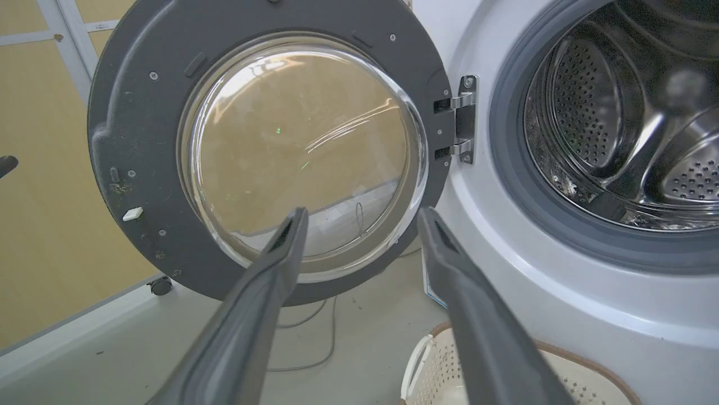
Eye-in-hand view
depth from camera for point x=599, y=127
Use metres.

Around 0.615 metres

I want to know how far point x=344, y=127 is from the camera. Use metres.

Around 0.343 metres

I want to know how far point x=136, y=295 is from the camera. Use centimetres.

Around 86.8 centimetres

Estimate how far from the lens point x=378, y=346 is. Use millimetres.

Around 652 millimetres

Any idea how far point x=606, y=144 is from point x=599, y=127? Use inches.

Around 1.7 inches

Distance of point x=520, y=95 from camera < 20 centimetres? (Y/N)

N

